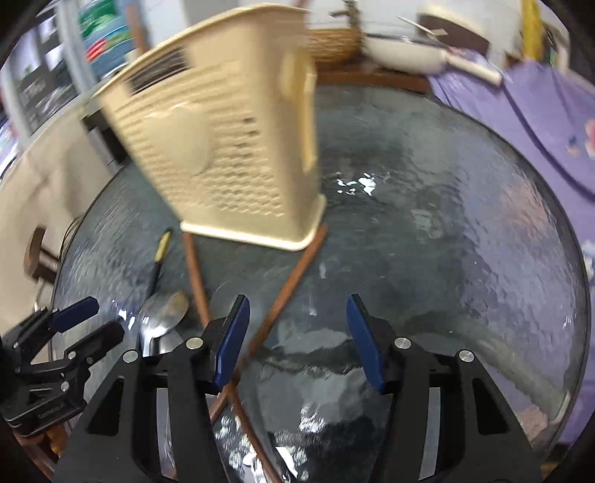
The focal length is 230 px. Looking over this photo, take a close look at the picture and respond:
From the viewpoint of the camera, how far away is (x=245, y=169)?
0.124m

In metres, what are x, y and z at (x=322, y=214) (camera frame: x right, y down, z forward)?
(0.022, -0.022, 0.195)

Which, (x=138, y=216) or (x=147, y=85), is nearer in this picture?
(x=147, y=85)

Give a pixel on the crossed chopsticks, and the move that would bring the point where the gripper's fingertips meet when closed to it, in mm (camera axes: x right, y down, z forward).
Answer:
(290, 290), offset (-5, -2, 25)

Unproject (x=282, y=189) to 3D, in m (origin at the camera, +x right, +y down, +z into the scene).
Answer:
(-0.008, -0.030, 0.132)

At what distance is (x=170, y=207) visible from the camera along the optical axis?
0.792 feet

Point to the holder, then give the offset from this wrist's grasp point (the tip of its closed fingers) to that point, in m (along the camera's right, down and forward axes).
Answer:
(227, 156), offset (-0.040, -0.084, -0.010)

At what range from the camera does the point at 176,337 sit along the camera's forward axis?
0.133 meters

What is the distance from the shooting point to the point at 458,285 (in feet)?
0.444

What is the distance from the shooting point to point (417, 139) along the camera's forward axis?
257mm

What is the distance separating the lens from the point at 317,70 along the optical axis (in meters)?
0.566

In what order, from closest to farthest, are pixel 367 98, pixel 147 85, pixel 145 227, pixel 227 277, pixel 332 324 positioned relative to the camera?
pixel 147 85, pixel 332 324, pixel 227 277, pixel 145 227, pixel 367 98

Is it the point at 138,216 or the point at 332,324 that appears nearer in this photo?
the point at 332,324

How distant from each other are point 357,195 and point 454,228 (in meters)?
0.095

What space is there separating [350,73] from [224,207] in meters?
0.621

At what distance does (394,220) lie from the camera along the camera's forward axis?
18.0cm

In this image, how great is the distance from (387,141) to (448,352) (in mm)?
248

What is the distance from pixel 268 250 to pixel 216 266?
46 millimetres

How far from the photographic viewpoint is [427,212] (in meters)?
0.180
